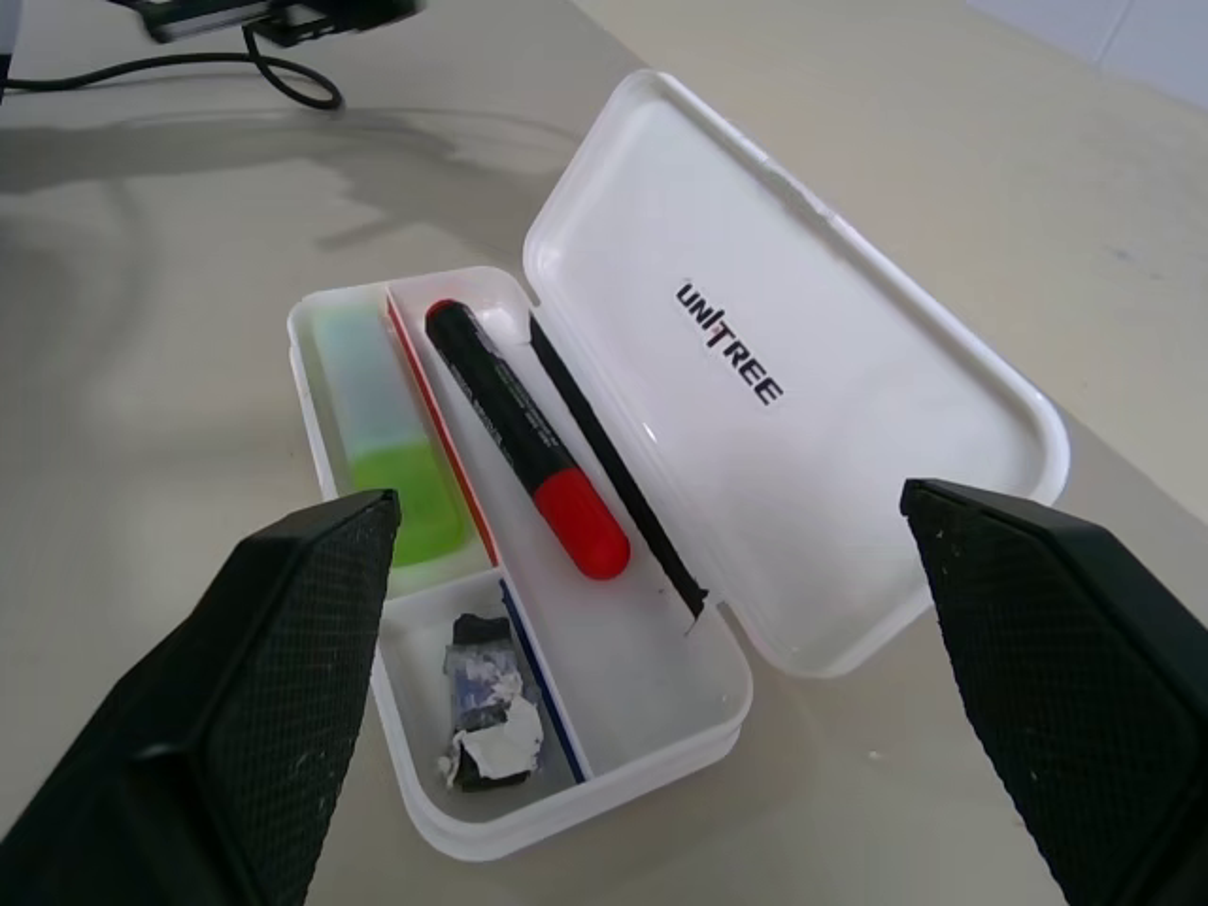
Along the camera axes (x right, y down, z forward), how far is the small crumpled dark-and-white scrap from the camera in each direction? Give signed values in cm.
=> (-2.8, 6.1, 17.8)
